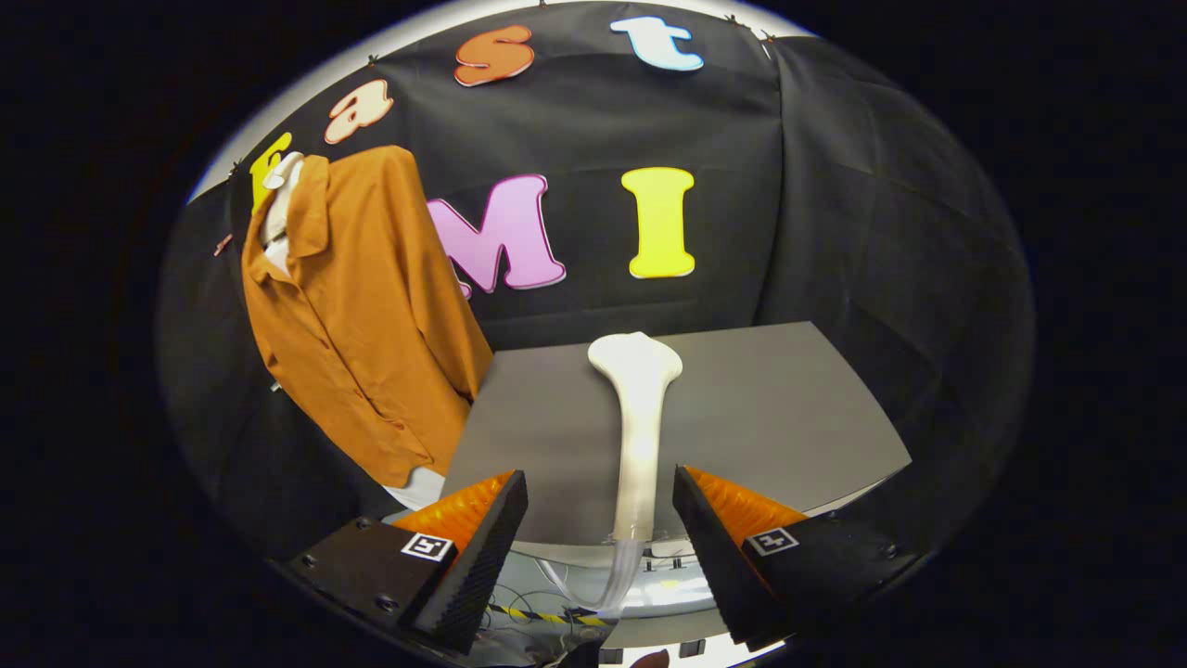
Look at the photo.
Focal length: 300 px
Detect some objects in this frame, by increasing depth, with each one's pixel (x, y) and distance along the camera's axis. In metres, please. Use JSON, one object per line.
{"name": "yellow letter I", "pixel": [658, 192], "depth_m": 0.582}
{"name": "purple letter M", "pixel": [512, 224], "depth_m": 0.625}

